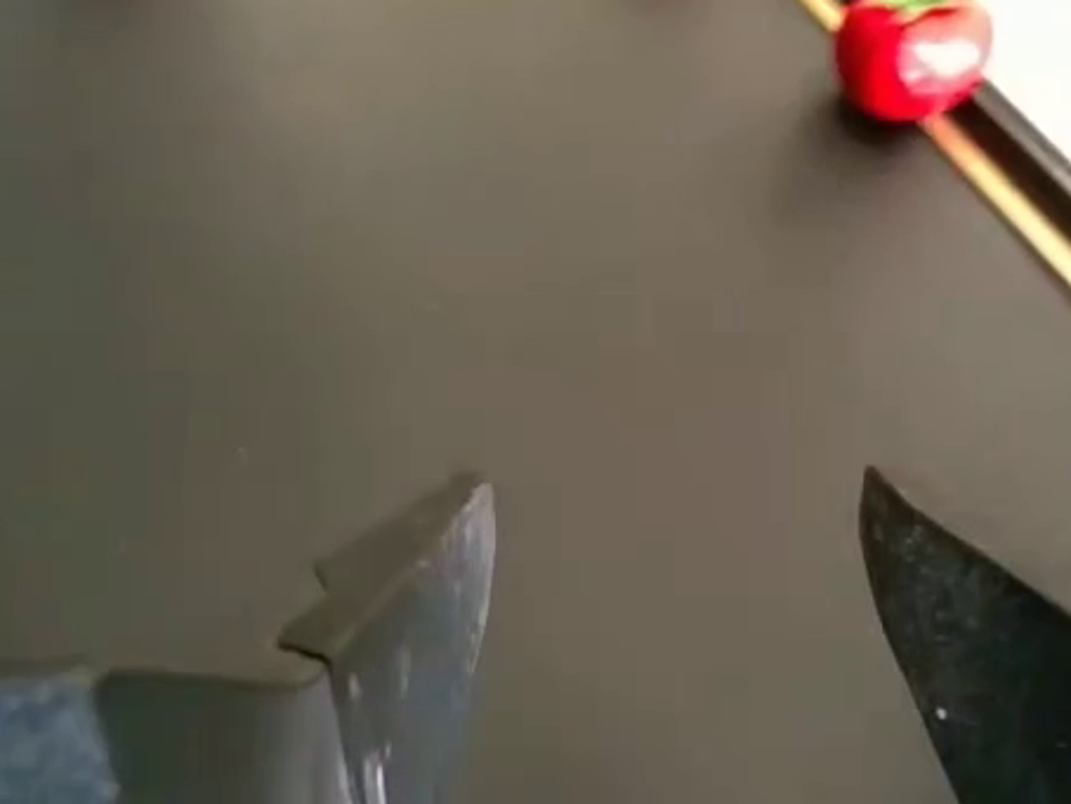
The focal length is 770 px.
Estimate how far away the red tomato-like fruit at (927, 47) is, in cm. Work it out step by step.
Real span ≈ 6.9 cm
Endpoints: (836, 47), (989, 47)
Apparent span = 989 - 836 = 153 px
Distance = focal length · real span / apparent span = 770 · 6.9 / 153 = 34.7 cm
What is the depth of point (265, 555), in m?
0.24
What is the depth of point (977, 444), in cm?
29.5
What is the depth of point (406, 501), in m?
0.25
